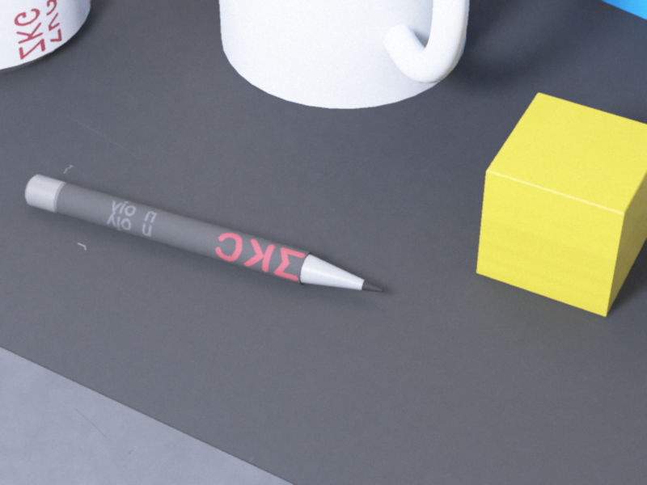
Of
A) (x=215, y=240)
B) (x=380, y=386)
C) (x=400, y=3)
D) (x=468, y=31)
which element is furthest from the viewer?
(x=468, y=31)

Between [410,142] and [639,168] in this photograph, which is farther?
[410,142]

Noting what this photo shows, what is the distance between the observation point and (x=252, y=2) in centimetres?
47.5

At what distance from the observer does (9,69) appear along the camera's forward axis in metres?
0.50

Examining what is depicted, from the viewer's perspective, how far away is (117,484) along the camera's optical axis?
148.4cm

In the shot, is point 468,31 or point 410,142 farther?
point 468,31

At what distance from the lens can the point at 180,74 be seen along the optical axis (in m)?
0.50

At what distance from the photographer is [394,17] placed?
46.8 cm

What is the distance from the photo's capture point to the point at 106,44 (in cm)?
51.4

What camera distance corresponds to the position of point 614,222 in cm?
39.8

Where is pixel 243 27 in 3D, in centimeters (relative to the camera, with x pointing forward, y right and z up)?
(48.6, -2.5, 6.8)

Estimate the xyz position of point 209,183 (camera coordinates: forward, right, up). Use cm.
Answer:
(46.2, -3.4, 1.8)

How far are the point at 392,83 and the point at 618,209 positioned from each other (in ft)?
0.37

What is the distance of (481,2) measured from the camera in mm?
532

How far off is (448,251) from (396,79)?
0.07 metres

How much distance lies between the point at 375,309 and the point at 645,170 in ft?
0.27

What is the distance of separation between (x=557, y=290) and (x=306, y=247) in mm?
73
